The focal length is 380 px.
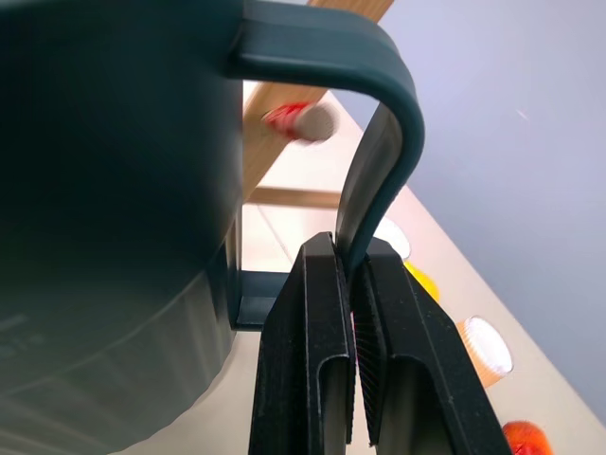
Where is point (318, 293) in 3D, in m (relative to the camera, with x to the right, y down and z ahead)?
(0.004, 0.012, 0.067)

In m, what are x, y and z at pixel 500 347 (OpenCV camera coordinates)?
(0.196, 0.117, 0.358)

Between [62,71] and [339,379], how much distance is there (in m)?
0.056

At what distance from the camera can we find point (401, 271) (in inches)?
2.87

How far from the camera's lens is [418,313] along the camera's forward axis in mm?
65

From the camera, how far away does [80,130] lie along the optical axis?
0.048m

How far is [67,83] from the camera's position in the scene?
4.3 cm

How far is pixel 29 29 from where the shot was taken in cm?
3.8

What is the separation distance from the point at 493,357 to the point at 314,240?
1.098 ft

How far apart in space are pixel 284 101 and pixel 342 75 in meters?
0.081

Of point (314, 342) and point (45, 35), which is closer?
point (45, 35)

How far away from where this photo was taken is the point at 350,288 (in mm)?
78

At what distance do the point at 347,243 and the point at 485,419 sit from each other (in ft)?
0.122

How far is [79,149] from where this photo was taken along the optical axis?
49 mm

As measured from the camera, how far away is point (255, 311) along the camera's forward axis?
4.38 inches

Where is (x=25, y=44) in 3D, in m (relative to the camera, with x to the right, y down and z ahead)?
(-0.028, -0.019, 0.039)

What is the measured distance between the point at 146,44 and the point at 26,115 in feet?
0.055

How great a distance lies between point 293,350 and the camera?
61 mm
